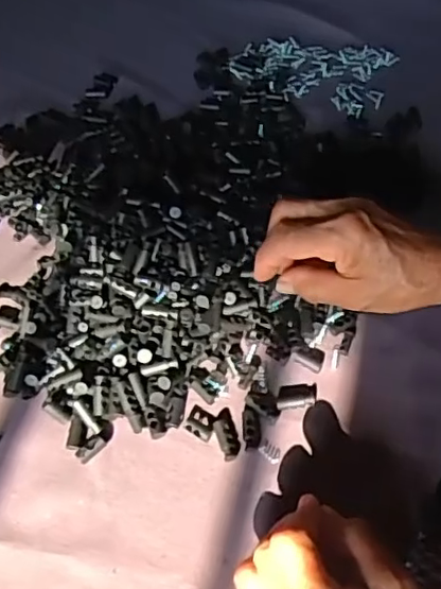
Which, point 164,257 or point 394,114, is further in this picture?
point 394,114

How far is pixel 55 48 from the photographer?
0.636m

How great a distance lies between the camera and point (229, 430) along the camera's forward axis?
0.400 meters

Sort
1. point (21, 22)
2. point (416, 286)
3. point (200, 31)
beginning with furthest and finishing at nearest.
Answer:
point (21, 22), point (200, 31), point (416, 286)

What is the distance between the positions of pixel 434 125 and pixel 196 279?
0.825ft

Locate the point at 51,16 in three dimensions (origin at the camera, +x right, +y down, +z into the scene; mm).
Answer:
(-181, -300, 668)

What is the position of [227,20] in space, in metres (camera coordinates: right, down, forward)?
(0.007, -0.275, 0.603)

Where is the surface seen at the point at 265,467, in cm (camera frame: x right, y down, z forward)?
(2.9, 10.4, 39.0)

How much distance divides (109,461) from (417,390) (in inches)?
7.88

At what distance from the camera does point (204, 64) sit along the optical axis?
57.2cm

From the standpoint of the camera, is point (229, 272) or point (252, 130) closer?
point (229, 272)

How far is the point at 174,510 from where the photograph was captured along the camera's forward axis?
0.386m

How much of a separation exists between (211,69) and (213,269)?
0.232 meters

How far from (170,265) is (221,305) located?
0.047 meters

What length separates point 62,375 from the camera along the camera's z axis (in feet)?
1.367

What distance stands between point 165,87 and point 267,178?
0.151 meters

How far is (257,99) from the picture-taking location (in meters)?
0.542

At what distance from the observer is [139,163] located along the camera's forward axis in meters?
0.504

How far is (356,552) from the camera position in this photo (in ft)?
1.042

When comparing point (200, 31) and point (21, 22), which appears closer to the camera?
point (200, 31)

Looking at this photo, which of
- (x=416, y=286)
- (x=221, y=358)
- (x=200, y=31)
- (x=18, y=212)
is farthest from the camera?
(x=200, y=31)

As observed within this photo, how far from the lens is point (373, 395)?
40.5 centimetres

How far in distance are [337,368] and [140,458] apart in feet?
0.449
